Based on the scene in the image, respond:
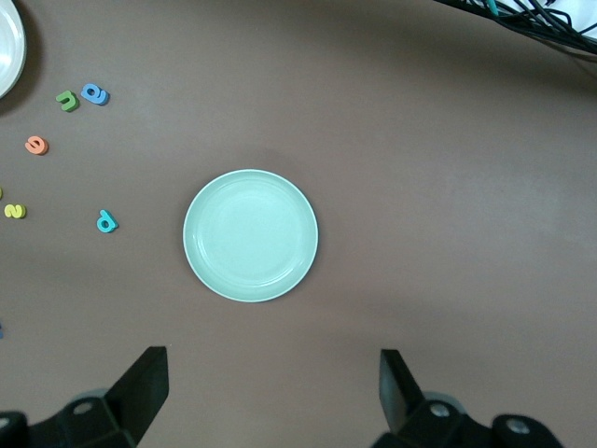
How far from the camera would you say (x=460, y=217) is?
1.880ft

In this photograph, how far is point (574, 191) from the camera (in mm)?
577

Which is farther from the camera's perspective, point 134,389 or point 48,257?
point 48,257

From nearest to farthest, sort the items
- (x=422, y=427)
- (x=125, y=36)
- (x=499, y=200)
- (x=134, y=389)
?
(x=422, y=427) → (x=134, y=389) → (x=125, y=36) → (x=499, y=200)

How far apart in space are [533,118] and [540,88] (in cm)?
4.7

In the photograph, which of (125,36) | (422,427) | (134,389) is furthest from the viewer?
(125,36)

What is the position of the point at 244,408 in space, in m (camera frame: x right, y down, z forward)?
(-0.091, 0.297, 0.584)

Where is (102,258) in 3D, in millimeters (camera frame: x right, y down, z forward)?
(-307, 50, 554)

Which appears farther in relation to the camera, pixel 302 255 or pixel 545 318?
pixel 545 318

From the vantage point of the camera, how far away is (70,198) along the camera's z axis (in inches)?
21.40

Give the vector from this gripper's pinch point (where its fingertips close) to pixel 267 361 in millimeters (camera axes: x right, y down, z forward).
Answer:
(-43, 159, 415)

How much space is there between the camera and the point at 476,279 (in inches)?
22.95

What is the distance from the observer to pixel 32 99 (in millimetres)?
528

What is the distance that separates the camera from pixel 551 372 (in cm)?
60.3

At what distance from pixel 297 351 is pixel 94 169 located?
421mm

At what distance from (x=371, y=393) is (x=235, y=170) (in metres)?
0.422

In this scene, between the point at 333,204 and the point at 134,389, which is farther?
the point at 333,204

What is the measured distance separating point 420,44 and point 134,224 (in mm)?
516

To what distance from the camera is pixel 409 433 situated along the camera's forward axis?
9.4 cm

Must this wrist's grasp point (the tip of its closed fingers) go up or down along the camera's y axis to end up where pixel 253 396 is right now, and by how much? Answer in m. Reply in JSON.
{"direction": "down", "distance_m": 0.217}

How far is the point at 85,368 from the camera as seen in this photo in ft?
1.864

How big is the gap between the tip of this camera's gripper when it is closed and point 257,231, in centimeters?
39.8

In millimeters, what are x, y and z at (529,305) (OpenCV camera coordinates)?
(378, 133, 591)

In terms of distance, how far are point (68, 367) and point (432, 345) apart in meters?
0.585

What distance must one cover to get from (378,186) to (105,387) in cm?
53.9

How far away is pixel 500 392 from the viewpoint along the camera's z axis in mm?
601

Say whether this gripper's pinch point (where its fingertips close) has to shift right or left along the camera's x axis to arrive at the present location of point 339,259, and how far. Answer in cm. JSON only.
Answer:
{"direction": "right", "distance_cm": 7.1}
